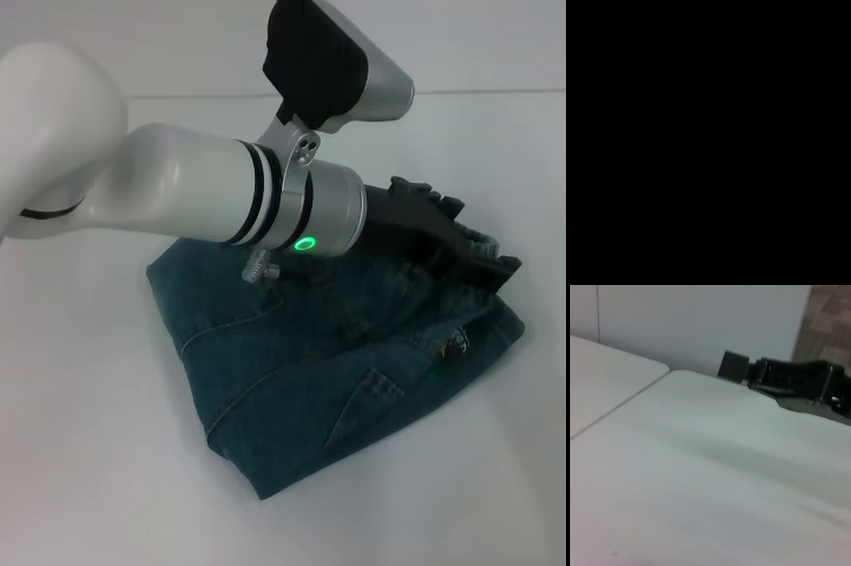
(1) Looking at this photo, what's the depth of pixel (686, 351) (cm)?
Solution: around 67.8 cm
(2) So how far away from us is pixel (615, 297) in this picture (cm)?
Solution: around 68.4 cm
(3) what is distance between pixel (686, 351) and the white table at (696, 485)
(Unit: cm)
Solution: around 34.7 cm
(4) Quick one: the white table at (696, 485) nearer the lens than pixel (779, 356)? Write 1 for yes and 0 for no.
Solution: 1
